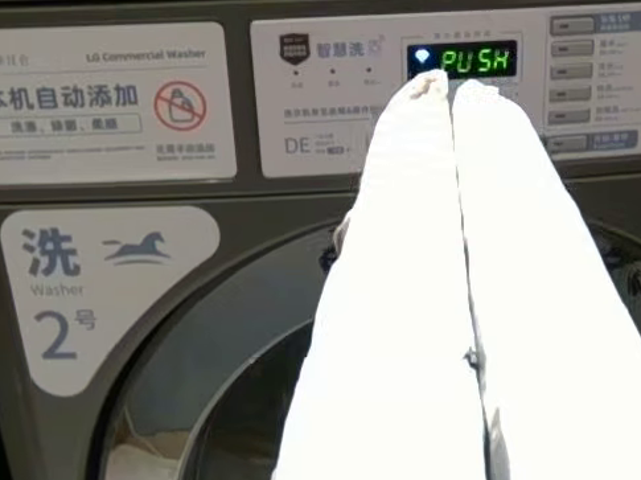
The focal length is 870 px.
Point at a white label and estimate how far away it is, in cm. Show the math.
Location: (79, 105)
Edges: (78, 26), (83, 183)
Apparent size = √((83 - 78)² + (183 - 26)²) = 157 px
Actual size ≈ 10.4 cm
Depth = focal length · actual size / apparent size = 870 · 10.4 / 157 = 57.6 cm
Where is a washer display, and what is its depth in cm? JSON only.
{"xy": [143, 290], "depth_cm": 60.3}
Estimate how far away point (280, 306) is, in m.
0.62
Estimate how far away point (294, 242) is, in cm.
59.8
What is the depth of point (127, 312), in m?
0.61
